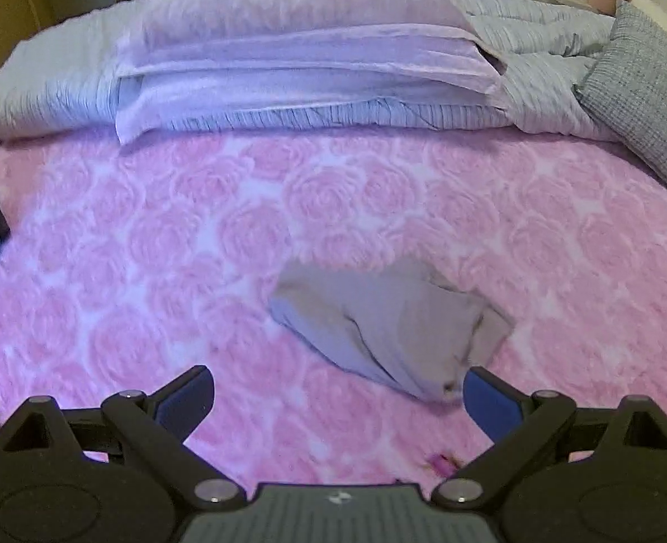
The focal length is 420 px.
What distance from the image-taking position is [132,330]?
1.749 ft

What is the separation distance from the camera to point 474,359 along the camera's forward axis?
502mm

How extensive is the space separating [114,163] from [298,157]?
0.373 m

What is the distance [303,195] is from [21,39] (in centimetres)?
225.3

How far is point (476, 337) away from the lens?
525 millimetres

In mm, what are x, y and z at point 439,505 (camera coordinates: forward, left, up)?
(58, -17, -38)

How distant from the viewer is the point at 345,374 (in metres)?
0.511

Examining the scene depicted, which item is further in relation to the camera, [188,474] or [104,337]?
[104,337]

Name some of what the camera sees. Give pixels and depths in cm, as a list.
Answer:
- pink rose-patterned blanket (138, 261): 60.6 cm
- crumpled beige garment (390, 328): 52.2 cm

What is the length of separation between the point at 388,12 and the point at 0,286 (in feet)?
2.740

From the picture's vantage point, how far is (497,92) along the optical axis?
2.417 ft

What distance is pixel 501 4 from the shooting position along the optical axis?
3.404 feet

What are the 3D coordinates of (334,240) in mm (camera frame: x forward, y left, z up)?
(643, -1, 48)

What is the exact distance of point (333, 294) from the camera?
1.909ft

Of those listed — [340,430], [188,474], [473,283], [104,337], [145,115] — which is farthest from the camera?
[145,115]

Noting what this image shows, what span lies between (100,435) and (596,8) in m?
1.853

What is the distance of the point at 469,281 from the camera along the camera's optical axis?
0.605 m

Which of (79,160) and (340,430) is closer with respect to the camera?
(340,430)
